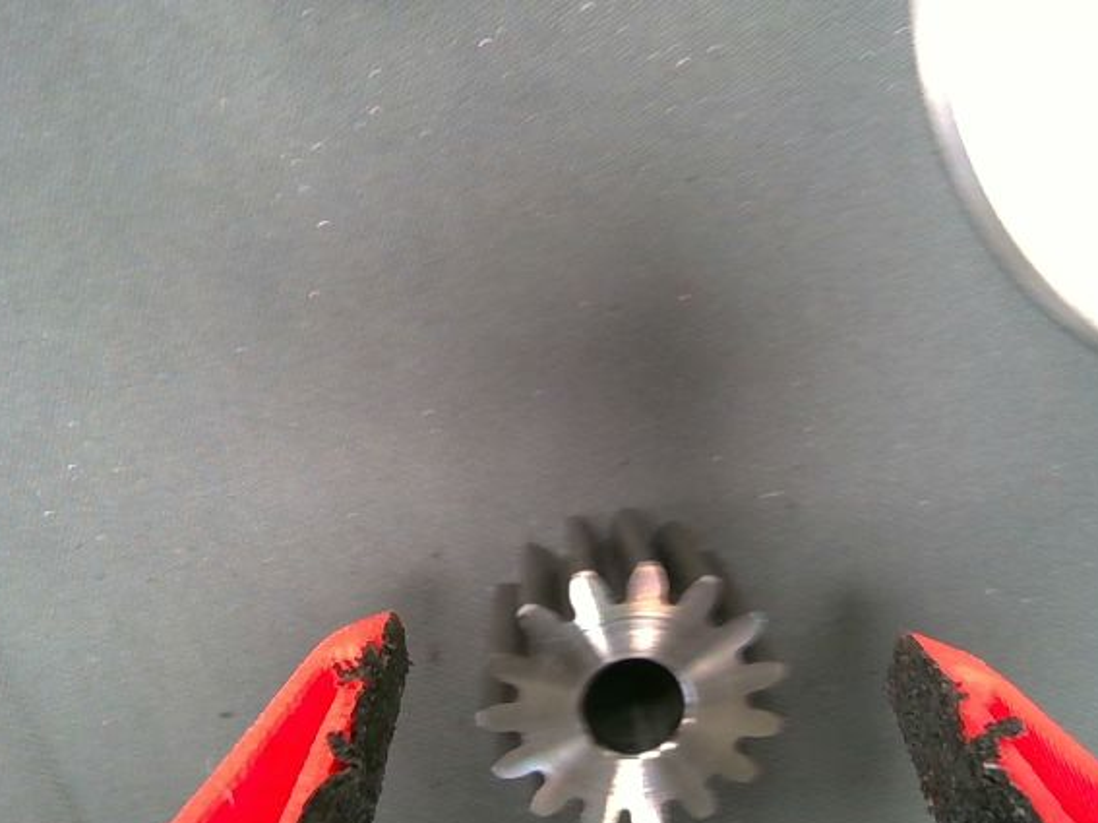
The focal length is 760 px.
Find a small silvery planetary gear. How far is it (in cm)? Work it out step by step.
Pixel: (630, 707)
Edges: (524, 643), (777, 729)
Span in pixels = √((777 − 524)² + (729 − 643)²) = 267 px
Real span ≈ 3.7 cm
Depth = focal length × real span / span in pixels = 760 × 3.7 / 267 = 10.5 cm
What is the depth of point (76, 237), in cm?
10.3
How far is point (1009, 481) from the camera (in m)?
0.121
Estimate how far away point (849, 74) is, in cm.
10.5
